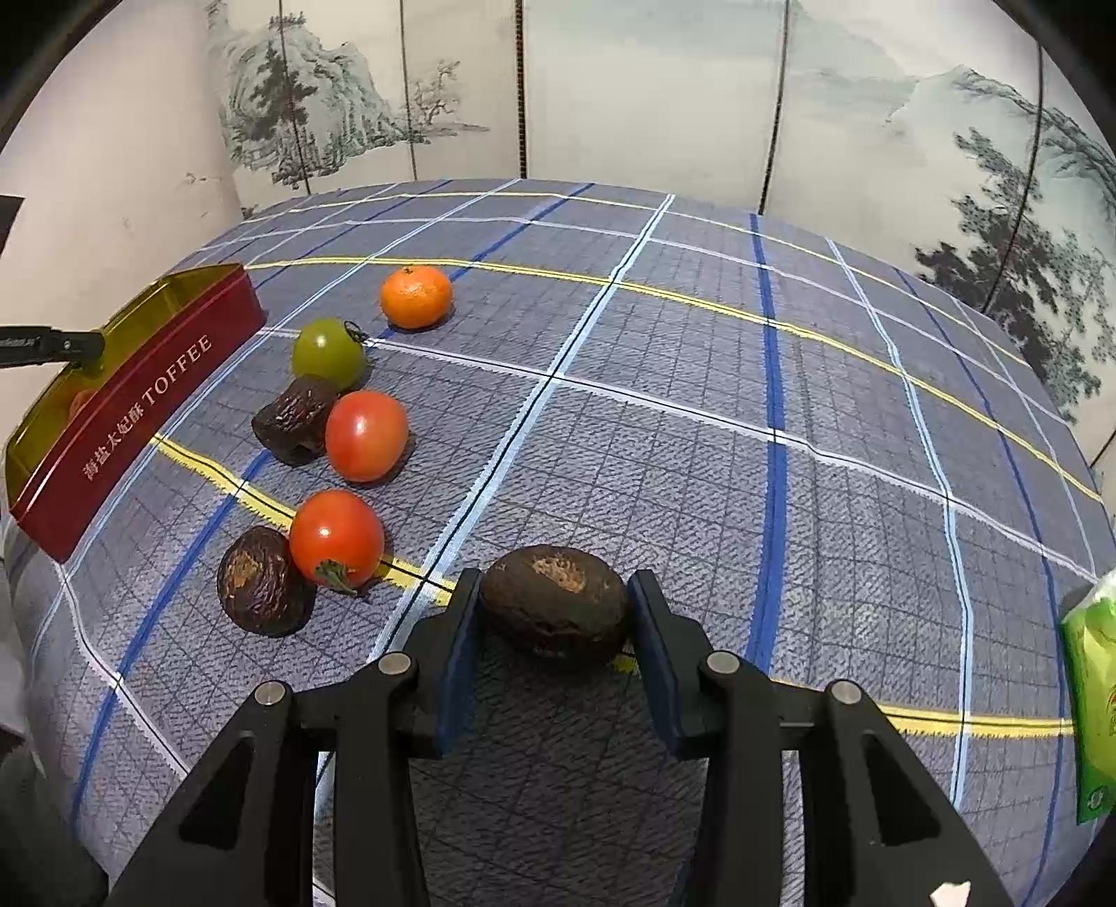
Between the dark brown wrinkled fruit and the green tomato, the one that lies farther from the camera is the green tomato.
In the comparison between the orange and the blue-grey checked cloth, the closer to the camera is the blue-grey checked cloth.
The dark brown wrinkled fruit is roughly 3.9cm across.
